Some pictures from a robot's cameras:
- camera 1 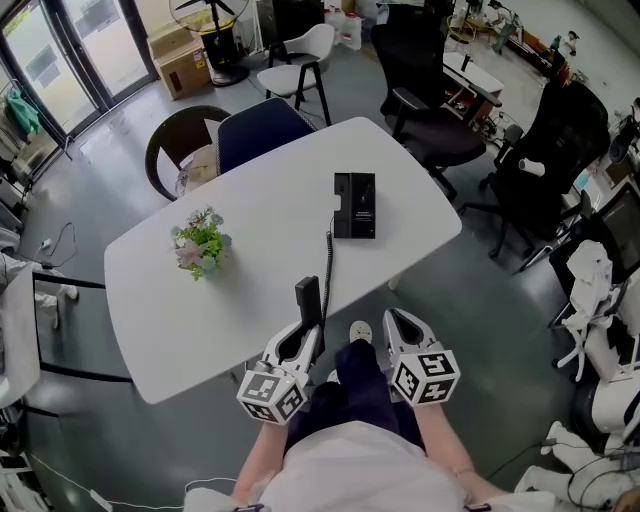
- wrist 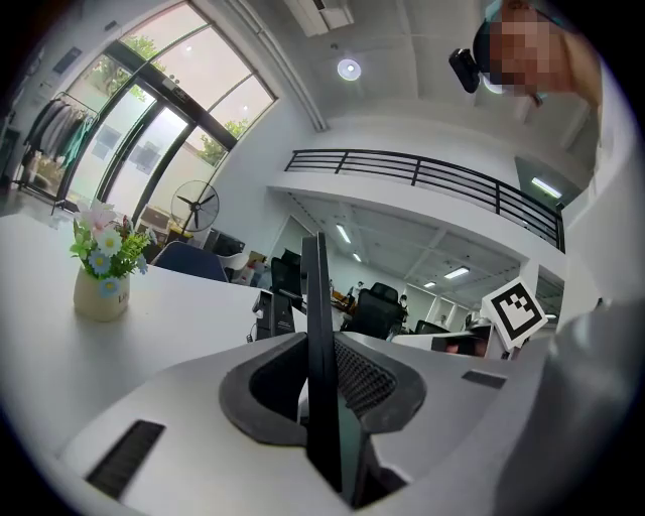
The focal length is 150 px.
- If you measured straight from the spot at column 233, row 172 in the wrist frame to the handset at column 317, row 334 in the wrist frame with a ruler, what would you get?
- 3.70 m
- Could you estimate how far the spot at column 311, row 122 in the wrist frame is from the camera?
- 3.68 m
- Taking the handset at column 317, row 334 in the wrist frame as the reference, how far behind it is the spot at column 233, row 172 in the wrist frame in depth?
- 2.63 m
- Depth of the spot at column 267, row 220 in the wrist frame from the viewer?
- 3.89 m
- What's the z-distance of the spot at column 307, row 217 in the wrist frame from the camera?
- 5.22 m
